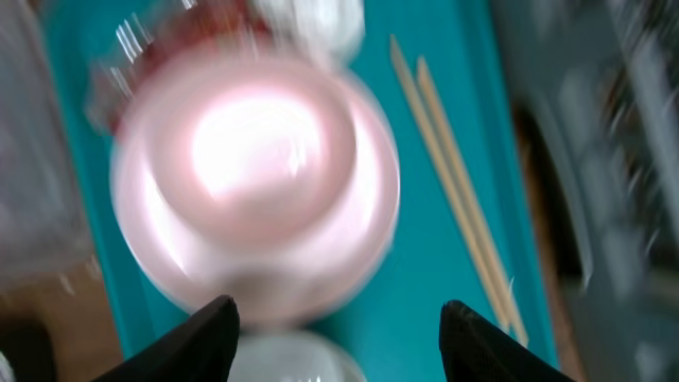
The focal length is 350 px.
hand lateral shift for the teal tray @ (x=383, y=327)	Right: 1.3 inches
remaining stroke from the jaw tips to the teal tray @ (x=383, y=327)	4.7 inches
the teal tray @ (x=383, y=327) height off gripper centerline, wrist view	Down: 5.4 inches
